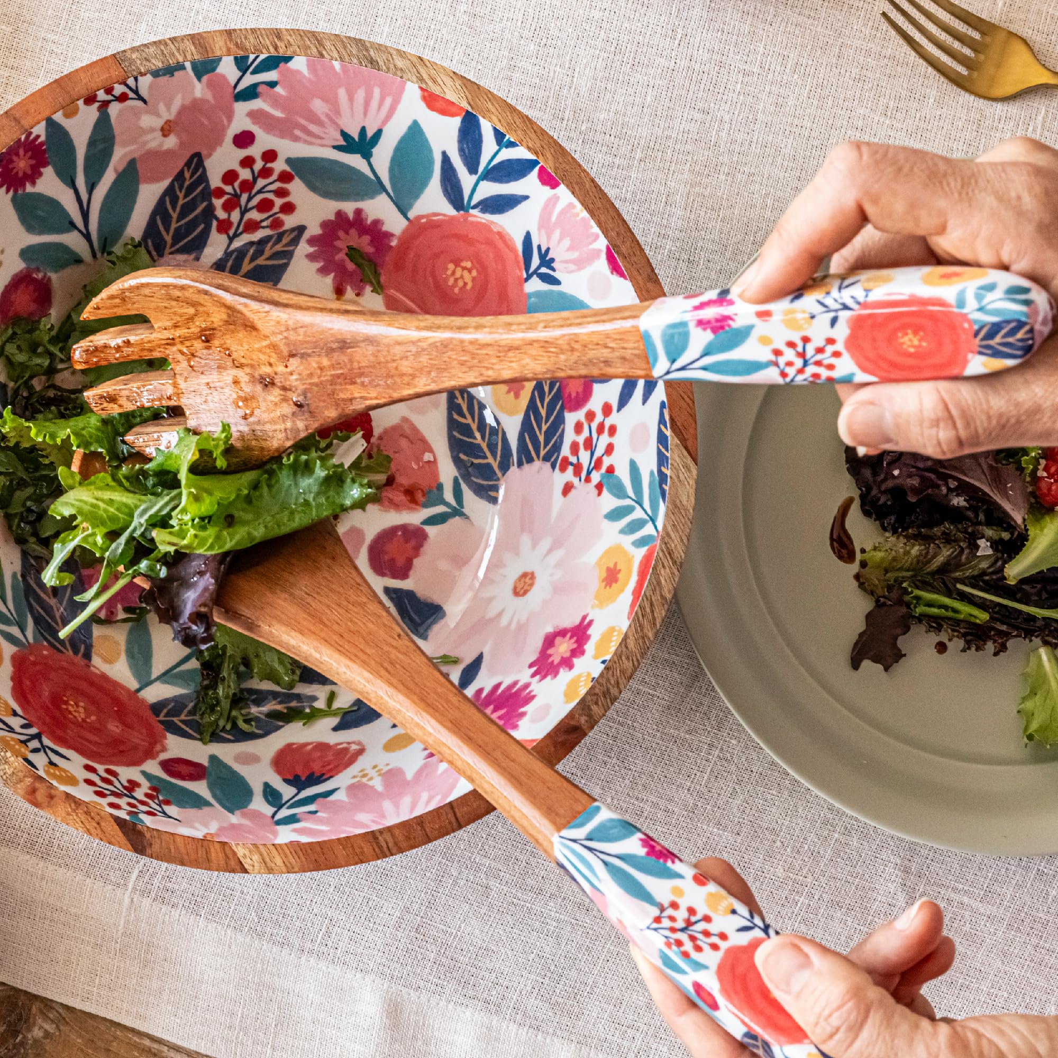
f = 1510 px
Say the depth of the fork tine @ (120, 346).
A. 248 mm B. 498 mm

B

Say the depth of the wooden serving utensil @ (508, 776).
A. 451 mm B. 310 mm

A

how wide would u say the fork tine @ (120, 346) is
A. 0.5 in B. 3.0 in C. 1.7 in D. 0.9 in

A

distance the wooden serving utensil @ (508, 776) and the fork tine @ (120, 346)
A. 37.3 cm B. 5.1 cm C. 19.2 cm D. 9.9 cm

C

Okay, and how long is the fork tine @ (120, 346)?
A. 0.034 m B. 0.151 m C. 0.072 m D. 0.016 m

A

